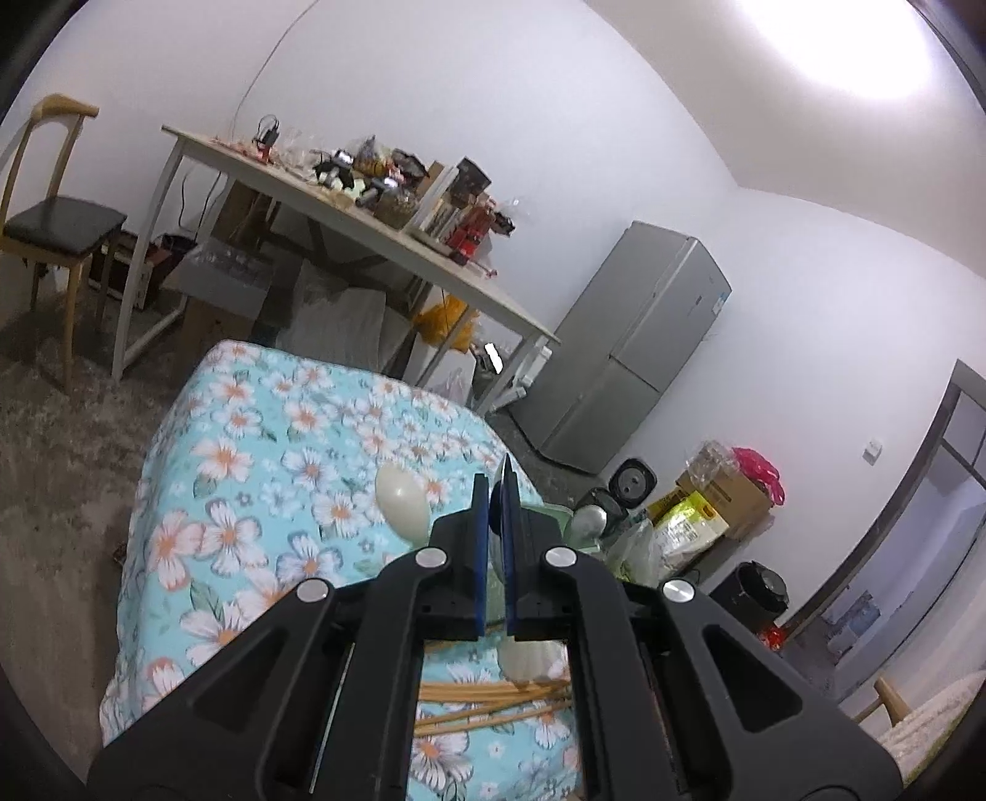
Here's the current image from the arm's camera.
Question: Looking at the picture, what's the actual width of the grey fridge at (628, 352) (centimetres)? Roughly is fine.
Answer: Around 86 centimetres

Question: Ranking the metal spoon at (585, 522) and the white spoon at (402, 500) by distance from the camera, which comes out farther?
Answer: The metal spoon

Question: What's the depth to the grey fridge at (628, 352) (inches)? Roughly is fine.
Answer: Around 83 inches

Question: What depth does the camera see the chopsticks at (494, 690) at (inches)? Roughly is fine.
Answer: Around 11 inches

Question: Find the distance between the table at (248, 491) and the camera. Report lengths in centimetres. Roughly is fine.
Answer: Around 30 centimetres

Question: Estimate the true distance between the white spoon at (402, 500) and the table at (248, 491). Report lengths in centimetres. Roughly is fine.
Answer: Around 19 centimetres

